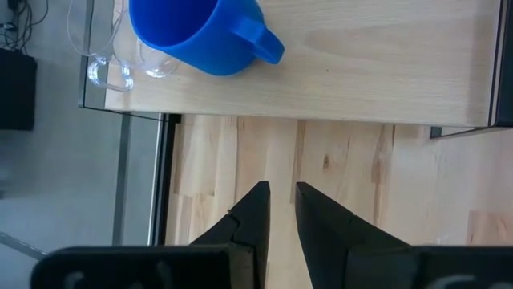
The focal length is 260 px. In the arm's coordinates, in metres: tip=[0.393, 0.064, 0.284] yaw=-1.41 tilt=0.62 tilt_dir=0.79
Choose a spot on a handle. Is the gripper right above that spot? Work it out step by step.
Handle: pixel (248, 28)
Going straight down, the gripper lands at: (343, 185)
Error right in the picture ≈ -0.038 m
Error up in the picture ≈ 0.113 m
Picture right, in the arm's axes = (cos(yaw), sin(yaw)) = (cos(-1.41), sin(-1.41)) = (0.160, -0.987)
Picture up, in the arm's axes = (-sin(yaw), cos(yaw)) = (0.987, 0.160)
Move = error right × picture right + error up × picture up = -0.038 × (0.160, -0.987) + 0.113 × (0.987, 0.160) = (0.105, 0.056) m
New position = tip + move = (0.393, 0.064) + (0.105, 0.056) = (0.498, 0.120) m
Length of the move = √(0.105² + 0.056²) = 0.119 m
Lined up (within 0.02 m)? 0.119 ≥ 0.02, so no
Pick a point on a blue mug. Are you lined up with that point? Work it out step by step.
Blue mug: pixel (211, 32)
Going straight down, the gripper lands at: (343, 185)
Error right in the picture ≈ -0.059 m
Error up in the picture ≈ 0.105 m
Picture right, in the arm's axes = (cos(yaw), sin(yaw)) = (cos(-1.41), sin(-1.41)) = (0.160, -0.987)
Picture up, in the arm's axes = (-sin(yaw), cos(yaw)) = (0.987, 0.160)
Move = error right × picture right + error up × picture up = -0.059 × (0.160, -0.987) + 0.105 × (0.987, 0.160) = (0.094, 0.075) m
New position = tip + move = (0.393, 0.064) + (0.094, 0.075) = (0.487, 0.139) m
Length of the move = √(0.094² + 0.075²) = 0.120 m
Lined up (within 0.02 m)? 0.120 ≥ 0.02, so no
